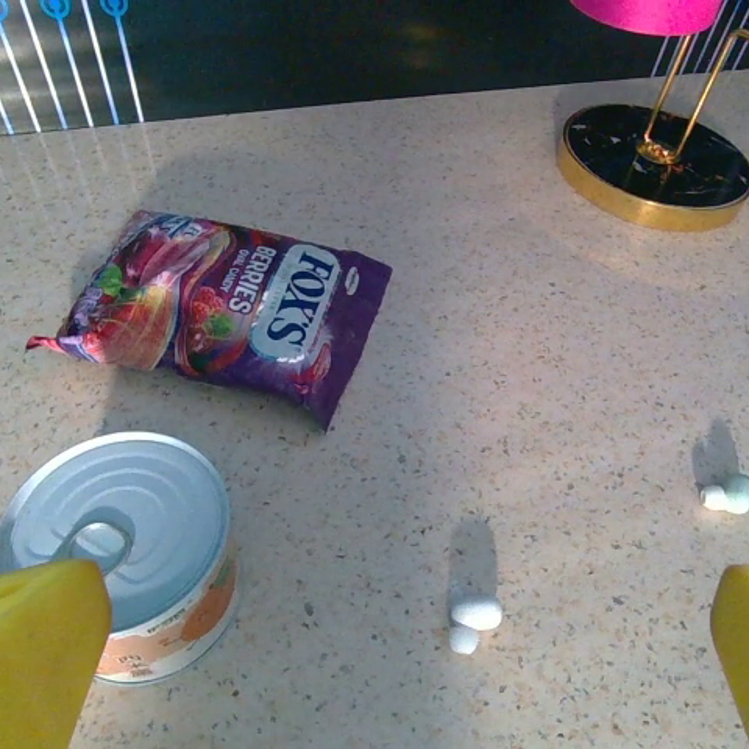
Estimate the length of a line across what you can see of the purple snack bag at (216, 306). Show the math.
True size ~ 14.6 cm
Edge pixels: (96, 274), (362, 346)
Apparent size = sqrt((362 - 96)**2 + (346 - 274)**2) = 276 px
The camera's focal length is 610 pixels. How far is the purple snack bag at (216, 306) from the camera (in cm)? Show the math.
Depth = focal length * true size / apparent size = 610 * 14.6 / 276 = 32.3 cm
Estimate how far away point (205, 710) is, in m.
0.228
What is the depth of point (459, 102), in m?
0.548
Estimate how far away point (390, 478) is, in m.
0.299
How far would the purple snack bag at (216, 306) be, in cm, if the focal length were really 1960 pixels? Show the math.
Depth = focal length * true size / apparent size = 1960 * 14.6 / 276 = 103.7 cm
